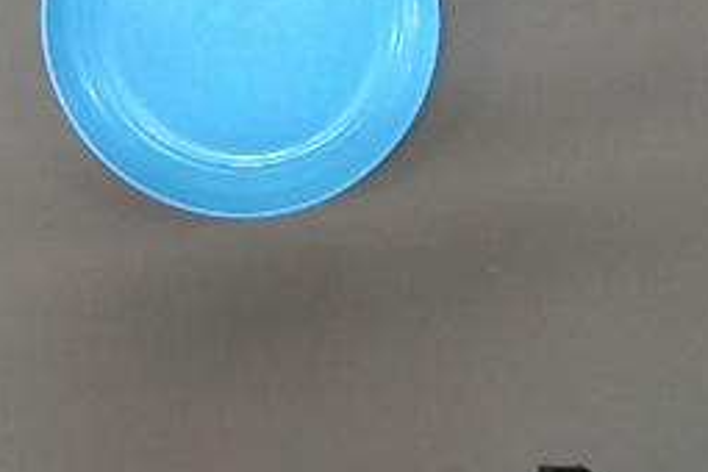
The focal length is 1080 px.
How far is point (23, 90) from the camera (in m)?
0.56
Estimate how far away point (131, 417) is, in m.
0.59
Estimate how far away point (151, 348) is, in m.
0.58
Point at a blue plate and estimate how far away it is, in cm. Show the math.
Pixel: (240, 15)
Opposite edges: (43, 19), (437, 19)
Span in the image = 437 - 43 = 394 px
Actual span ≈ 19.5 cm
Depth = focal length · actual span / span in the image = 1080 · 19.5 / 394 = 53.5 cm
